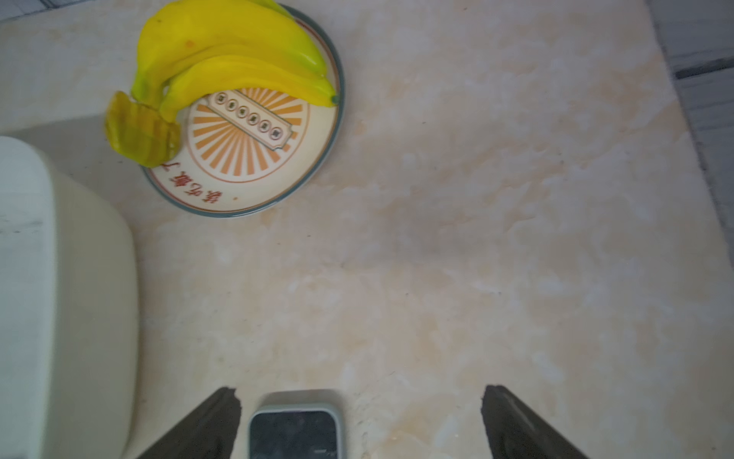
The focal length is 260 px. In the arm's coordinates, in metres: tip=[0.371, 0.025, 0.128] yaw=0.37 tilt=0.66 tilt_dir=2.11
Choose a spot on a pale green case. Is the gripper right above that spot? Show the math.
Pale green case: pixel (295, 431)
Going straight down, the gripper lands at: (382, 335)
Error right in the image ≈ -0.068 m
Error up in the image ≈ -0.067 m
Image right, in the arm's axes = (cos(yaw), sin(yaw)) = (cos(0.37), sin(0.37)) = (0.932, 0.362)
Image up, in the arm's axes = (-sin(yaw), cos(yaw)) = (-0.362, 0.932)
Move = error right × image right + error up × image up = -0.068 × (0.932, 0.362) + (-0.067) × (-0.362, 0.932) = (-0.039, -0.087) m
Goal = tip + move = (0.371, 0.025) + (-0.039, -0.087) = (0.332, -0.062) m
Length of the move = √((-0.039)² + (-0.087)²) = 0.095 m
Lined up (within 0.02 m)? 0.095 ≥ 0.02, so no
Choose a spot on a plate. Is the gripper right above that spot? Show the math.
Plate: pixel (245, 199)
Going straight down, the gripper lands at: (382, 335)
Error right in the image ≈ -0.118 m
Error up in the image ≈ 0.105 m
Image right, in the arm's axes = (cos(yaw), sin(yaw)) = (cos(0.37), sin(0.37)) = (0.932, 0.362)
Image up, in the arm's axes = (-sin(yaw), cos(yaw)) = (-0.362, 0.932)
Move = error right × image right + error up × image up = -0.118 × (0.932, 0.362) + 0.105 × (-0.362, 0.932) = (-0.148, 0.055) m
Goal = tip + move = (0.371, 0.025) + (-0.148, 0.055) = (0.223, 0.080) m
Length of the move = √((-0.148)² + 0.055²) = 0.158 m
Lined up (within 0.02 m)? 0.158 ≥ 0.02, so no
